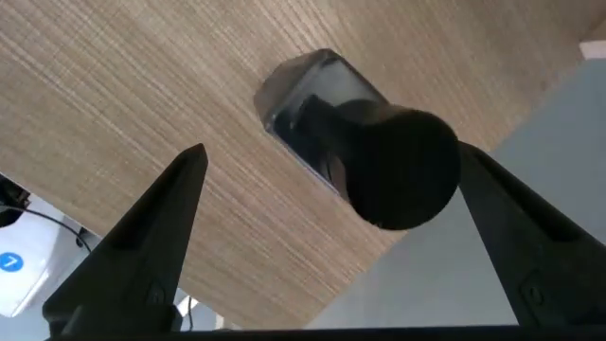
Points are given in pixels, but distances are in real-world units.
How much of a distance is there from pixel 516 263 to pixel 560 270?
0.02 m

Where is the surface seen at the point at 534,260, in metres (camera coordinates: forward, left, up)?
(0.078, -0.059, -0.023)

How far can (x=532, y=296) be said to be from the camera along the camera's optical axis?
80 mm

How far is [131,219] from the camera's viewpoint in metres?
0.08

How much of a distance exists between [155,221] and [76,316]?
2.9 centimetres

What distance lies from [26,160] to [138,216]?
0.15 m

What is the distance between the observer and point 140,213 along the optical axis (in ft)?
0.28

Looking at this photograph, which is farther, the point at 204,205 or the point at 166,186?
the point at 204,205

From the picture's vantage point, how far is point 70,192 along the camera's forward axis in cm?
18.7

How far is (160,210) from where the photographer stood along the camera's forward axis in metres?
0.09

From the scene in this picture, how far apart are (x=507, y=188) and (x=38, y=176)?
235 mm

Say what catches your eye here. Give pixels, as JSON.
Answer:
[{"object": "dark bottle", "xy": [317, 99]}]

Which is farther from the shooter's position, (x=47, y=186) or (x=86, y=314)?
(x=47, y=186)

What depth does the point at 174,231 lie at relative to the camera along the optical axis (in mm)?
93

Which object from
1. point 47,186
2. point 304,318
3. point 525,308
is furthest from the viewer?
point 304,318

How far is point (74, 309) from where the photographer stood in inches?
2.43

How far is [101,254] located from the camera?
0.07 m

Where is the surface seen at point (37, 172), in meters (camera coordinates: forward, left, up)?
(0.180, 0.157, -0.002)
